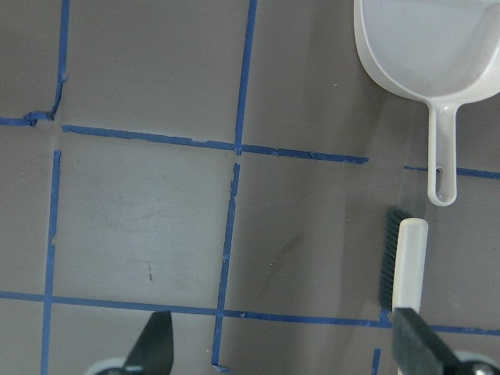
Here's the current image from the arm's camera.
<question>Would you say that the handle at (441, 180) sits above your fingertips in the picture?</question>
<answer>yes</answer>
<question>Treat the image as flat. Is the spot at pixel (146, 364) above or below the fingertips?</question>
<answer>below</answer>
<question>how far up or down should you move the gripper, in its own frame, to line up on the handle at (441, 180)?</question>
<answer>up by 3.6 centimetres</answer>
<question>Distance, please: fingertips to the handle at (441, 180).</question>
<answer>around 36.1 centimetres</answer>
